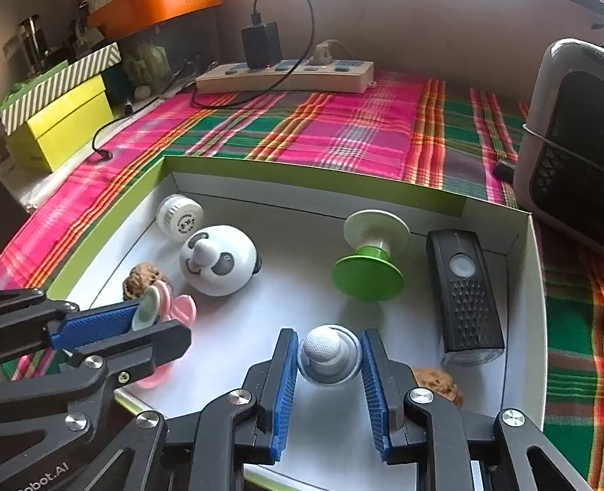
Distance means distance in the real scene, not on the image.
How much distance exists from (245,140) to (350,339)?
22.2 cm

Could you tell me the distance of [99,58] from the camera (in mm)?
329

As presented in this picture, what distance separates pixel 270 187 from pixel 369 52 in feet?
1.243

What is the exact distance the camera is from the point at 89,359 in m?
0.084

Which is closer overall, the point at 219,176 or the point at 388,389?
the point at 388,389

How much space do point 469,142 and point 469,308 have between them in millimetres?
195

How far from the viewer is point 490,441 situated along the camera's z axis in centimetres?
5.5

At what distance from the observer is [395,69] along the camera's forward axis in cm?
41.4

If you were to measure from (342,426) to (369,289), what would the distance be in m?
0.062

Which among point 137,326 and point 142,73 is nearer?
point 137,326

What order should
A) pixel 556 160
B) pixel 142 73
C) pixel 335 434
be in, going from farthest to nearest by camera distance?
1. pixel 142 73
2. pixel 556 160
3. pixel 335 434

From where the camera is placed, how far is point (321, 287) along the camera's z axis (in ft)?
0.505

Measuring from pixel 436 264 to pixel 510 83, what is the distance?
0.406m

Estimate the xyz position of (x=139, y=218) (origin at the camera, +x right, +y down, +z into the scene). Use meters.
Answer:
(-0.113, -0.020, 0.192)

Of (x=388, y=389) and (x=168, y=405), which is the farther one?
(x=168, y=405)

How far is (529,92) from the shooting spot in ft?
1.053

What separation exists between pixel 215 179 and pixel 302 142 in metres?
0.091

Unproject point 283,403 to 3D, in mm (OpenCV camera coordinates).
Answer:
(-6, 45, 79)

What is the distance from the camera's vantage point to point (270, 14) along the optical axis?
0.433m

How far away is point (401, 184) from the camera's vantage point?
5.89 inches

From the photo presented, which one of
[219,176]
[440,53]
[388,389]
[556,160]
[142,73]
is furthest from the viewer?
[142,73]

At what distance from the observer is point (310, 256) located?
0.168 metres

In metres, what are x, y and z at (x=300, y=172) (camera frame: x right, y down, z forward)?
(-0.001, -0.041, 0.171)
